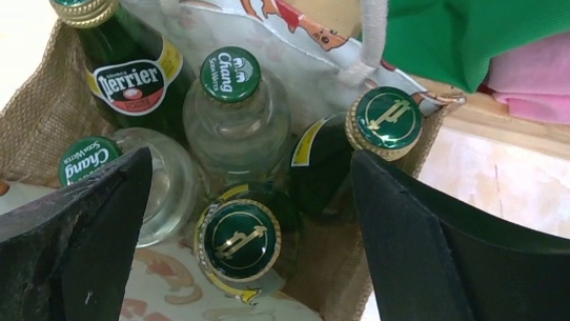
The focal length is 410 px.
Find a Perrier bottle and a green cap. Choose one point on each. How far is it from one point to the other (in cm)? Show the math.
Perrier bottle: pixel (139, 77), depth ≈ 21.9 cm
Green cap: pixel (230, 72), depth ≈ 17.9 cm
Gap across the image ≈ 5.2 cm
Depth gap = 21.9 − 17.9 = 4.0 cm
Distance = √(gap across the image² + depth gap²) = √(5.2² + 4.0²) = 6.6 cm
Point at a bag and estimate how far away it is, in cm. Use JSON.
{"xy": [204, 12], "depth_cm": 24.5}
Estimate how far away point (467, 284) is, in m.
0.065
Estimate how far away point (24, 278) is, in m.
0.069
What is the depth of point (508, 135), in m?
0.320
